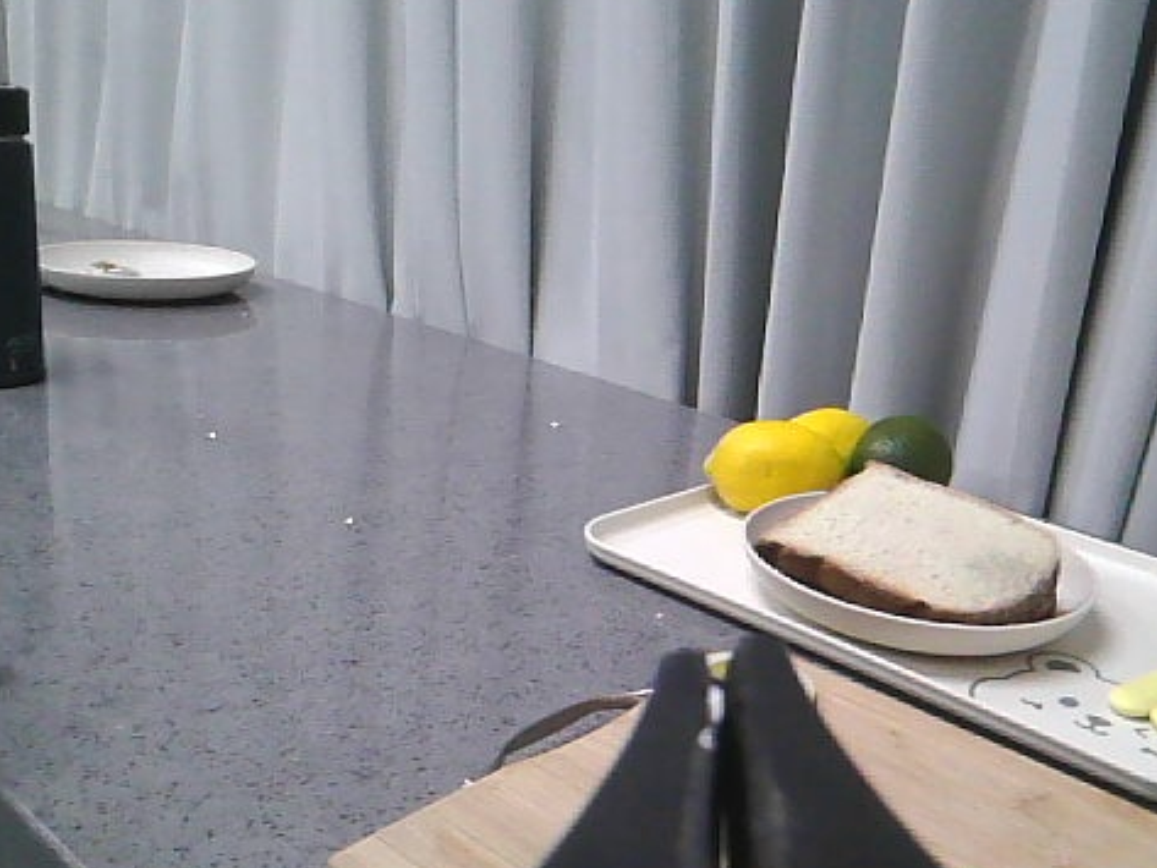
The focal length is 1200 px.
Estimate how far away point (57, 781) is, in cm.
44.5
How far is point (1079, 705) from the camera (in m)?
0.573
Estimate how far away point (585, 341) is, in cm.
113.7
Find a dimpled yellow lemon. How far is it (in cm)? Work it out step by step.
Pixel: (764, 460)
Endpoints: (710, 478), (827, 443)
Apparent span = sqrt((827 - 710)**2 + (478 - 443)**2) = 122 px
Actual span ~ 7.8 cm
Depth = focal length * actual span / apparent span = 1200 * 7.8 / 122 = 76.7 cm
